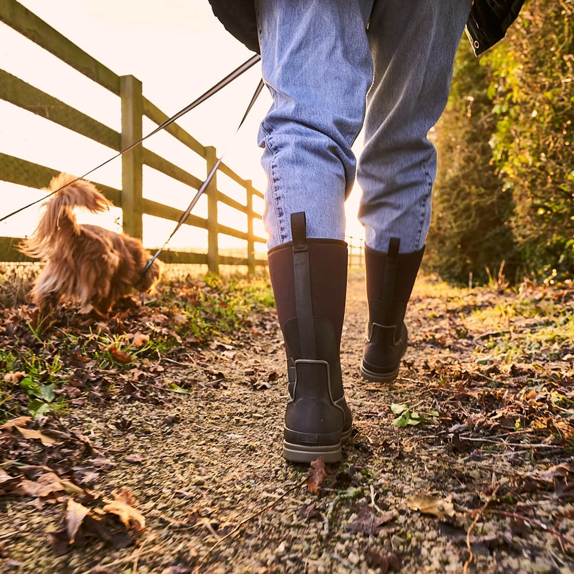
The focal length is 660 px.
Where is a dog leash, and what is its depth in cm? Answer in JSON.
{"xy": [203, 185], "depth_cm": 194.9}
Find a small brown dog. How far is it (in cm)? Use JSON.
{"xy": [84, 252], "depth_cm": 226.9}
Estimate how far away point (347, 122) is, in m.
1.352
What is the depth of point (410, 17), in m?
1.449
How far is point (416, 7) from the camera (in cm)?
143.8
